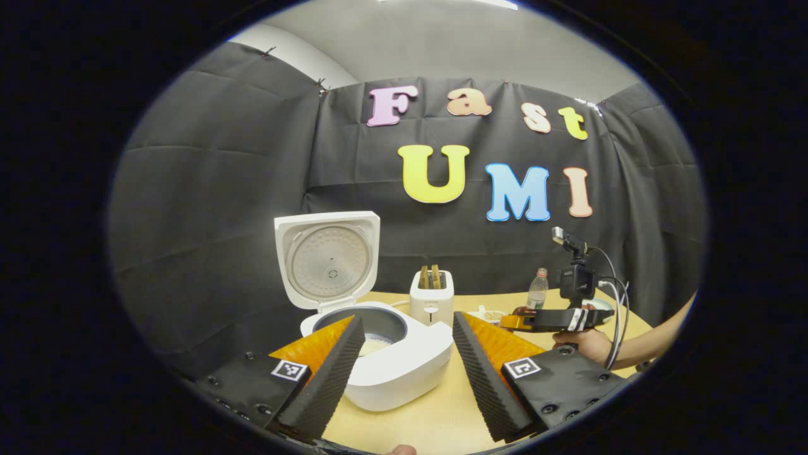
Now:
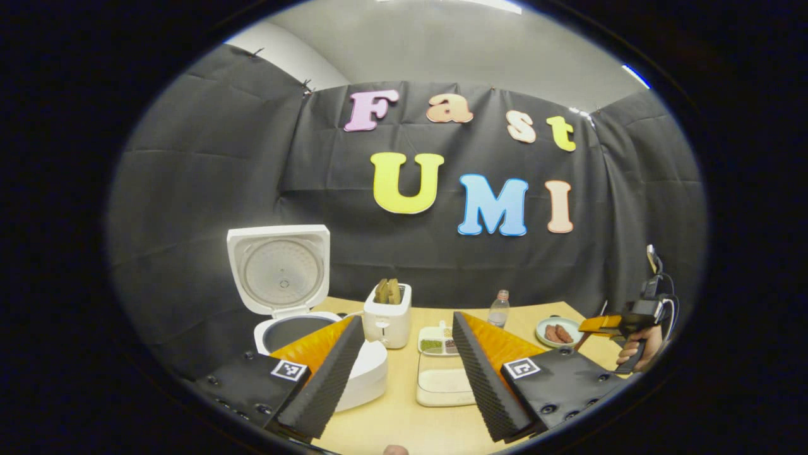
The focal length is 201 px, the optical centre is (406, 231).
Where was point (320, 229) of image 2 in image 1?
[370, 214]
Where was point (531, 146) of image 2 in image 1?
[547, 136]
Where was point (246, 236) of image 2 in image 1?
[295, 223]
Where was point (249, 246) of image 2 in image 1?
[298, 234]
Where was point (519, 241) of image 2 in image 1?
[544, 225]
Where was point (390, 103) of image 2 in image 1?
[410, 99]
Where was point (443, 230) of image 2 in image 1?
[473, 218]
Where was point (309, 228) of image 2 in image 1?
[359, 214]
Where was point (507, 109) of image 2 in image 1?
[521, 102]
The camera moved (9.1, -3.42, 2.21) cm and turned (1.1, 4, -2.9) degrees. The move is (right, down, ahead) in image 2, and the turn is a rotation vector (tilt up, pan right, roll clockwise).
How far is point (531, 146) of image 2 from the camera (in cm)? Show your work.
Same point in image 1: (547, 136)
Lens distortion: too large to triangulate
Estimated depth ≈ 87.3 cm
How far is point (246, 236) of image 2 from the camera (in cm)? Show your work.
Same point in image 1: (295, 223)
Lens distortion: too large to triangulate
Estimated depth ≈ 32.5 cm
